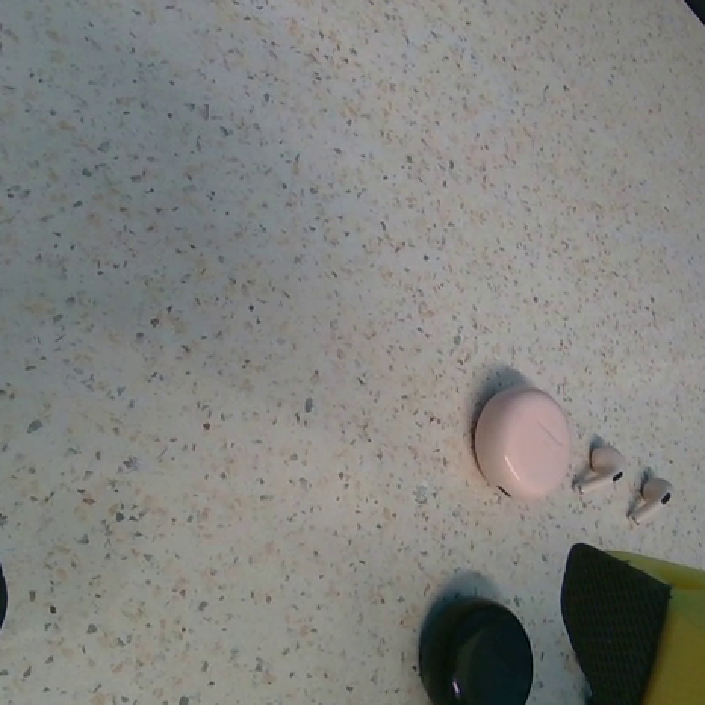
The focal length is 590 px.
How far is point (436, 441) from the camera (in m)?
0.248
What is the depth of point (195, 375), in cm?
19.8
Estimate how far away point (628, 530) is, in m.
0.308
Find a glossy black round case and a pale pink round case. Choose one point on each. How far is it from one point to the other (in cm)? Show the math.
Glossy black round case: pixel (475, 663), depth ≈ 21.7 cm
Pale pink round case: pixel (522, 442), depth ≈ 24.7 cm
Offset in the image plane ≈ 8.3 cm
Depth offset = 24.7 - 21.7 = 3.0 cm
Total distance = sqrt(offset in the image plane^2 + depth offset^2) = sqrt(8.3^2 + 3.0^2) = 8.8 cm
